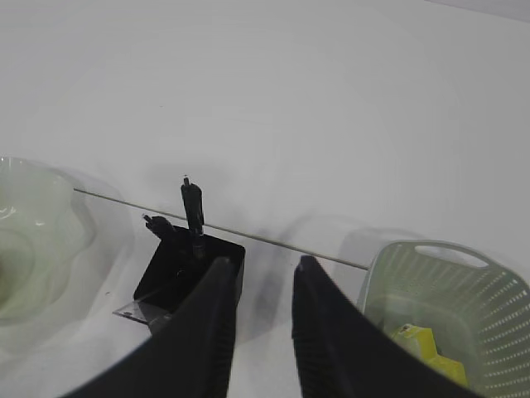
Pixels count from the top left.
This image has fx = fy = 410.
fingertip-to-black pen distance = 22 cm.
